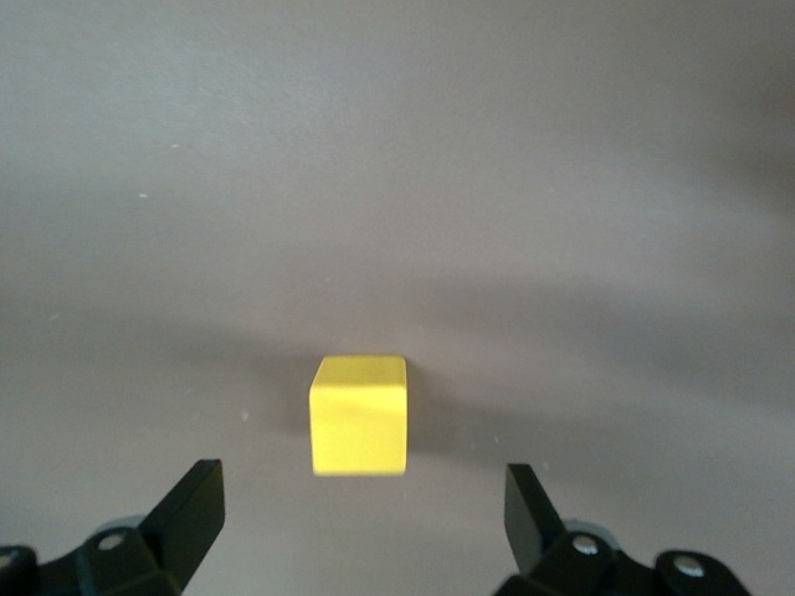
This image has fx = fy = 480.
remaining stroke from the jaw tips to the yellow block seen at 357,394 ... 0.078 metres
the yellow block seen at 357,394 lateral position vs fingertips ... 0.010 metres left
